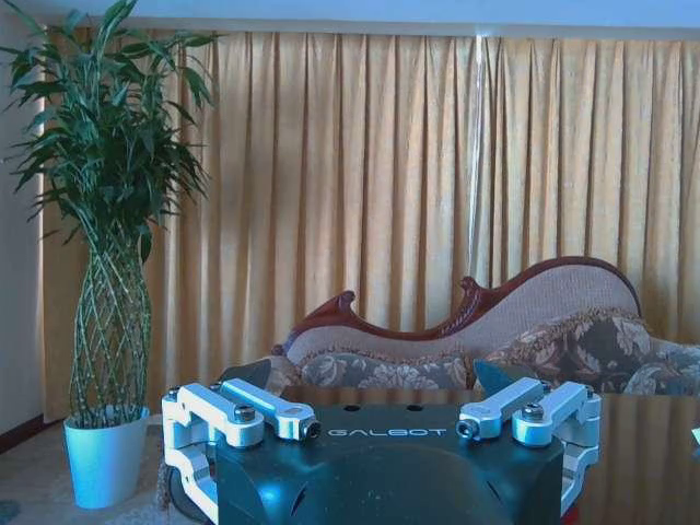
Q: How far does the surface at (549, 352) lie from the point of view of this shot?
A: About 171.9 centimeters.
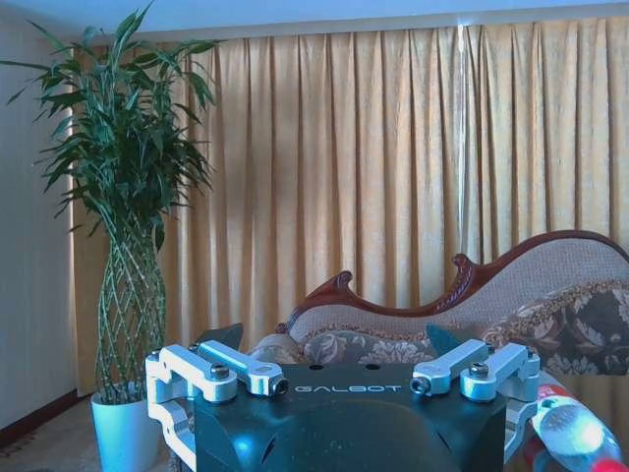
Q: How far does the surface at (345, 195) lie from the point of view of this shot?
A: About 242.6 centimeters.
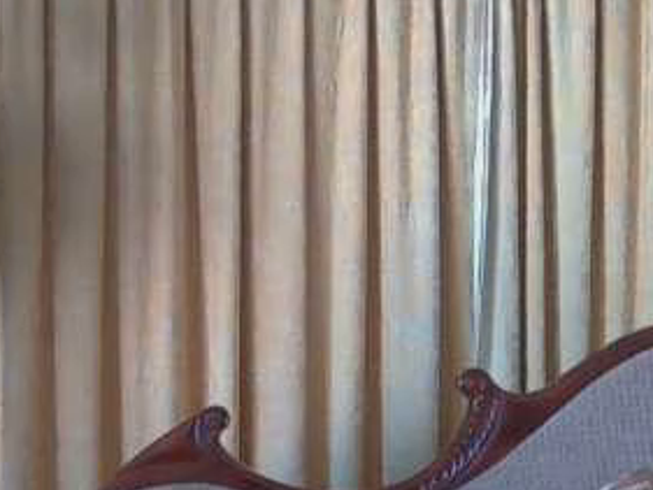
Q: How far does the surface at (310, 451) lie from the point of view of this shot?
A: About 244.3 centimeters.
